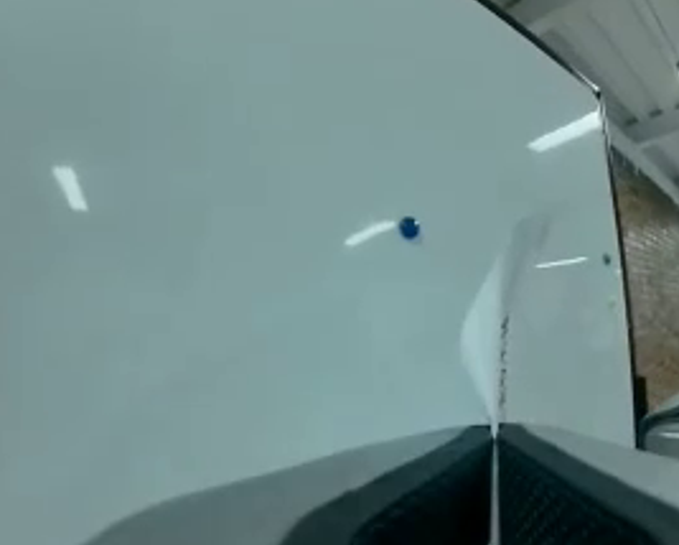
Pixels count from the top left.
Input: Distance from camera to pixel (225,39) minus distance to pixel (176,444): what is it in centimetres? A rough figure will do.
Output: 4cm
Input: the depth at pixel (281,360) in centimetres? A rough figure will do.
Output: 28cm
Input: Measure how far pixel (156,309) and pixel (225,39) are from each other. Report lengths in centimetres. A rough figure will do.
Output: 20cm
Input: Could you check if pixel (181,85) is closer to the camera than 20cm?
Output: No
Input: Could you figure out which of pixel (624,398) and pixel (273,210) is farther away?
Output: Pixel (624,398)
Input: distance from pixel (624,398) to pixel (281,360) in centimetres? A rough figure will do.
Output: 53cm
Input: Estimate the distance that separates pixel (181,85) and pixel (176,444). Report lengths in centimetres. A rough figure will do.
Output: 24cm
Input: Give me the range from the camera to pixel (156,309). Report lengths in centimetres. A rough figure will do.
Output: 25cm
